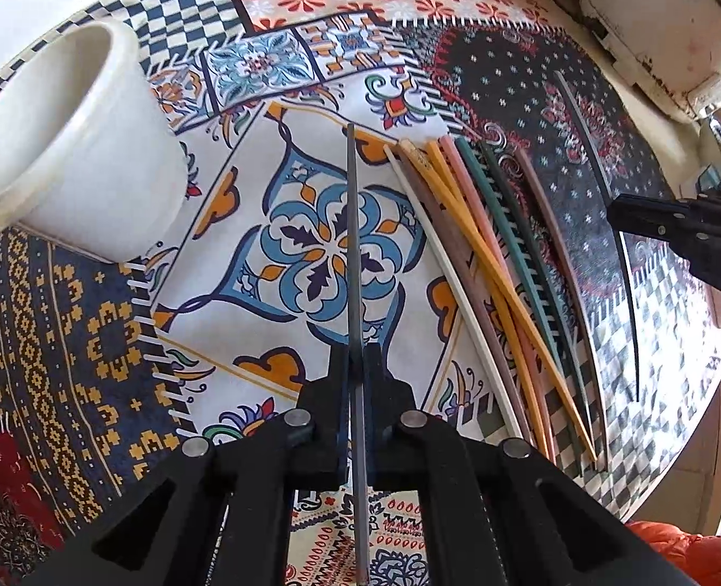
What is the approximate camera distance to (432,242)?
16.6cm

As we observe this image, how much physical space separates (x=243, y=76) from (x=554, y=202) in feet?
0.723

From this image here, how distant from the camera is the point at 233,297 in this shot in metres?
0.150

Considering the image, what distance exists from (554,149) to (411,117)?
0.366 ft

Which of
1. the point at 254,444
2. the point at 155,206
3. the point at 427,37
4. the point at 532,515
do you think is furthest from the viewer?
the point at 427,37

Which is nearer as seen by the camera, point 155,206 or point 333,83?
point 155,206

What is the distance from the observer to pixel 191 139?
15.7 cm

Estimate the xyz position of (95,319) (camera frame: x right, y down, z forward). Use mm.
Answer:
(-142, 17, 136)

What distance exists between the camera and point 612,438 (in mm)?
169

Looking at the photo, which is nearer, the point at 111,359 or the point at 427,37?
the point at 111,359

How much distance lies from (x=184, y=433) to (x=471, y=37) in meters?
0.340

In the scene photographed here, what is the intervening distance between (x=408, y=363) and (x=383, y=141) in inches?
4.80

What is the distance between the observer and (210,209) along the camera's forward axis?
15.3cm

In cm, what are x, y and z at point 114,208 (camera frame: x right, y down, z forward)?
(-9.8, -3.2, 10.1)

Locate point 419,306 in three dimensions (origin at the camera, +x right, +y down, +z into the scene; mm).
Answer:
(29, 7, 162)

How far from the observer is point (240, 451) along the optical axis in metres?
0.072

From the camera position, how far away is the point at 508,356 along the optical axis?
16.7 centimetres

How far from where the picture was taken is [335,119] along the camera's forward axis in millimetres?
170

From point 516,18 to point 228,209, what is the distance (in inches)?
13.22

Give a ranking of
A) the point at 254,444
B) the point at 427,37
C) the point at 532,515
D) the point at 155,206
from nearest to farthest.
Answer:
the point at 532,515 → the point at 254,444 → the point at 155,206 → the point at 427,37

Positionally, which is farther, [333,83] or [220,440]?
[333,83]

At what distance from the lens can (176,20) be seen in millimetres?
167

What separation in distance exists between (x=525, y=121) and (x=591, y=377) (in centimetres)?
18.3
